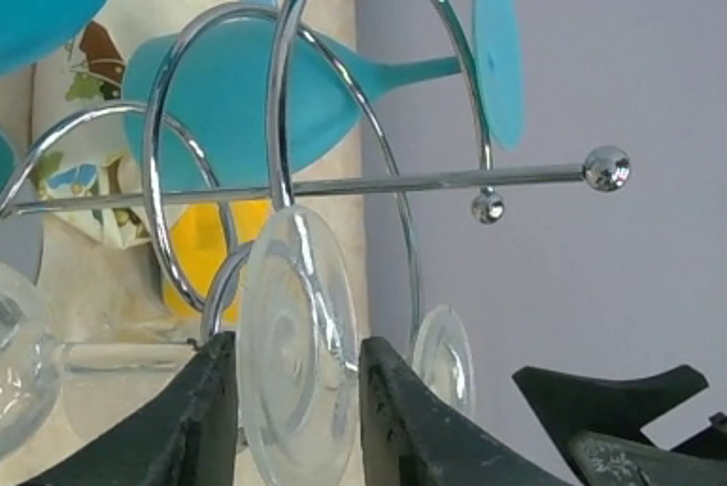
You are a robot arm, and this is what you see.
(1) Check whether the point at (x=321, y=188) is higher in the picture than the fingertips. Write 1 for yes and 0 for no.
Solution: 1
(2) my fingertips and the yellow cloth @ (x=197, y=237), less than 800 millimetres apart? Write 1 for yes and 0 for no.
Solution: 1
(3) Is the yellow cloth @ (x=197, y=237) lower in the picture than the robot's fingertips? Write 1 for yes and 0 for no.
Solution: 0
